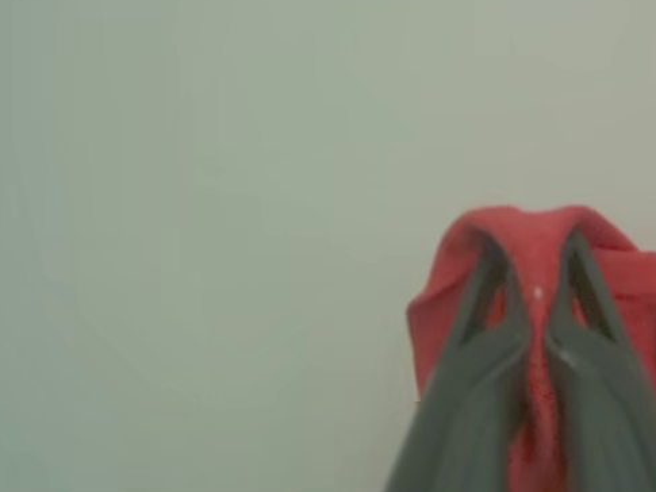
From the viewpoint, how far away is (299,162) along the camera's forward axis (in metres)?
0.263

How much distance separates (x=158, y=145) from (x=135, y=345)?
0.072 meters

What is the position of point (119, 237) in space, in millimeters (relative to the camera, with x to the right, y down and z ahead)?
(-67, -3, 246)

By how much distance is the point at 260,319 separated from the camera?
0.818ft

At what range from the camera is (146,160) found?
260 mm

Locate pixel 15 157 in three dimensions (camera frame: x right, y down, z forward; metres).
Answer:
(-0.104, -0.031, 0.256)

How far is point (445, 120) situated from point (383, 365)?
0.345 feet

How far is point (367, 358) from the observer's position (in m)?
0.250

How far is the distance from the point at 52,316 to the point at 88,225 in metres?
0.033

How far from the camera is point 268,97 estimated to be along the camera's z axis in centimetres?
27.1

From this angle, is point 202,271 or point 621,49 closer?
point 202,271

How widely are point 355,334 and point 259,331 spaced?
34 mm

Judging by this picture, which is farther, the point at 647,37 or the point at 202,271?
the point at 647,37

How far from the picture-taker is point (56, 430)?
0.257 m

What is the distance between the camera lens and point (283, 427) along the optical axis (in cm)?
25.6

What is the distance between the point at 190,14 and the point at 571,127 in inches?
6.52

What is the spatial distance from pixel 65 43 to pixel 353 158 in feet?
0.367

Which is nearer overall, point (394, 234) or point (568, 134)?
point (394, 234)

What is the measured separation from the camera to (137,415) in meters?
0.255

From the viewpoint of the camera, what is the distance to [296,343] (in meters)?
0.251

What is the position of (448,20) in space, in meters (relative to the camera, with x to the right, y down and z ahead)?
(0.051, -0.098, 0.278)
